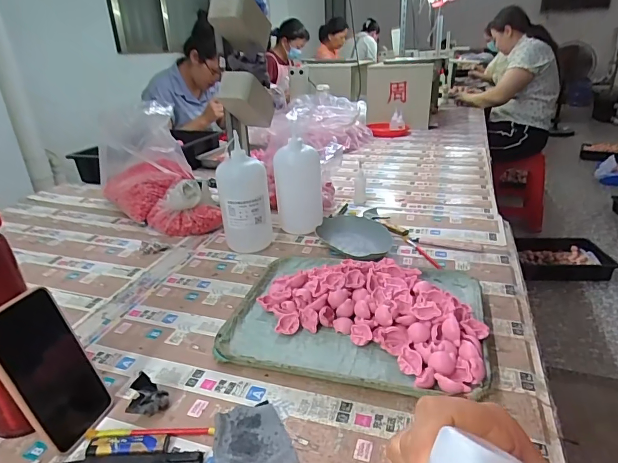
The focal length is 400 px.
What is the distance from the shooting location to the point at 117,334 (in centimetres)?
58.3

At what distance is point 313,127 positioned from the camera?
145.6 centimetres

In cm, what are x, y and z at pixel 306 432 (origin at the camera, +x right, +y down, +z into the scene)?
(-0.2, 21.1, 42.3)

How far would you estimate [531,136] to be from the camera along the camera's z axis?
202.8 cm

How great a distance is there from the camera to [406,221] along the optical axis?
33.21 inches

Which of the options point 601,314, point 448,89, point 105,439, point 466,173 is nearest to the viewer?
point 105,439

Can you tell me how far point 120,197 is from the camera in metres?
0.920

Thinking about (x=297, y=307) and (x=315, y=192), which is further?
(x=315, y=192)

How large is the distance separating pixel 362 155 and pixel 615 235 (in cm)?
161.8

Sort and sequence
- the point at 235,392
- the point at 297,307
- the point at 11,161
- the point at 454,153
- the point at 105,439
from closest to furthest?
the point at 105,439 < the point at 235,392 < the point at 297,307 < the point at 454,153 < the point at 11,161

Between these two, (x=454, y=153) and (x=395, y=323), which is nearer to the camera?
(x=395, y=323)

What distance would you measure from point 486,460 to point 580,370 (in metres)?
1.513

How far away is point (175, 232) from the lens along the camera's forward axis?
2.780 feet

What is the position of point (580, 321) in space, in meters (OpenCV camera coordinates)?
(1.057, 0.351, 1.578)

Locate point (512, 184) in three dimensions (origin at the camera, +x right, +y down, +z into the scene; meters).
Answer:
(1.274, -0.293, 2.539)

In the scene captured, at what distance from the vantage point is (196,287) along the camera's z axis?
2.246ft

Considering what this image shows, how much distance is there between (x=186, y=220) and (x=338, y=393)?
1.698 feet

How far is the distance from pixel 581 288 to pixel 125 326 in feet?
6.104

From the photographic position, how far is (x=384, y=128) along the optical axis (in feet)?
5.565

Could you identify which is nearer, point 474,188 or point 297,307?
point 297,307

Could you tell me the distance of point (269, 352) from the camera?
528 mm

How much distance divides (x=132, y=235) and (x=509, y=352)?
748 mm

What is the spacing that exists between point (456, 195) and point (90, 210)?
0.919 metres
